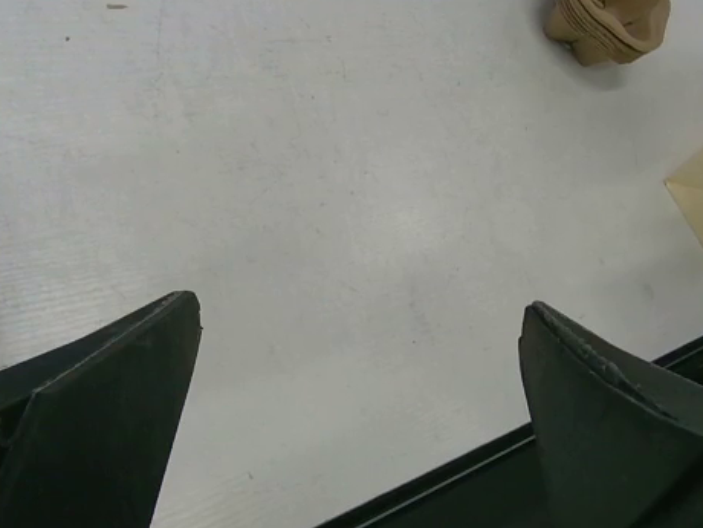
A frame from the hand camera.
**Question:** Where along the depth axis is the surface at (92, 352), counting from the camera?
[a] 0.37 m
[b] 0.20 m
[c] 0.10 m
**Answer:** [c]

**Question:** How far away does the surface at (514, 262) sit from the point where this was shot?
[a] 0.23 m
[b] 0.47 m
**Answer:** [b]

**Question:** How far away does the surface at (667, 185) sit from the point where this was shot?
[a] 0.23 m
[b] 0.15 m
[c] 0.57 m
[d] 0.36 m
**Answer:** [c]

